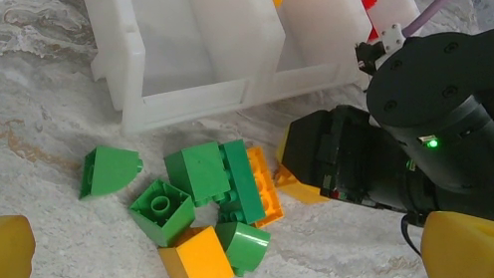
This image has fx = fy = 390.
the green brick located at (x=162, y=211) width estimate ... 3.8cm.
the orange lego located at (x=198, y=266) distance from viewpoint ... 26.0cm.
